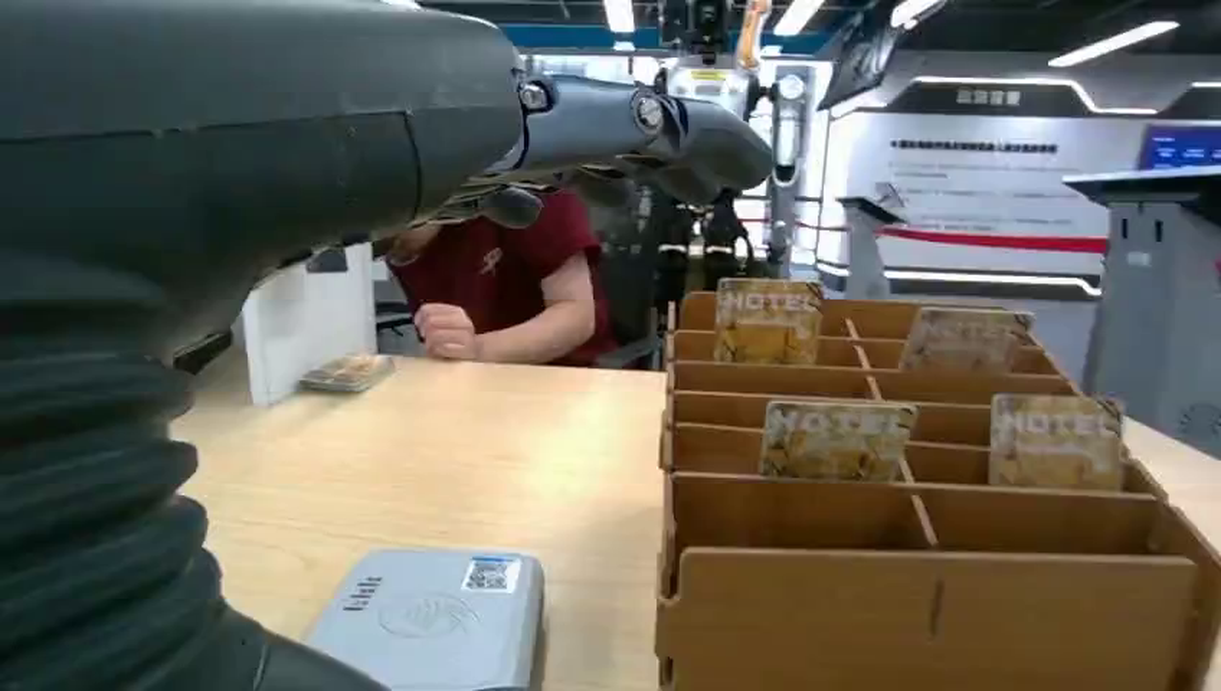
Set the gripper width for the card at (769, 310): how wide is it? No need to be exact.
The card at (769, 310): about 2 inches.
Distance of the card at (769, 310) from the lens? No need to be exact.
It's about 12 inches away.
